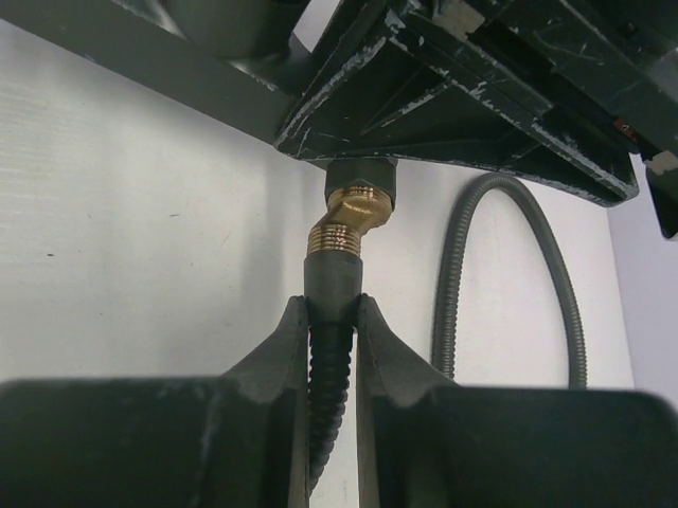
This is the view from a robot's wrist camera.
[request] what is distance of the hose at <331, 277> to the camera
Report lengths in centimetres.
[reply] 14.0
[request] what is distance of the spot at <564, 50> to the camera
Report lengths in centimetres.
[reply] 9.0
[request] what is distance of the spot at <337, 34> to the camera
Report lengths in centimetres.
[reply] 13.1
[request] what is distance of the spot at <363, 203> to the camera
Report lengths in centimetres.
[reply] 15.2
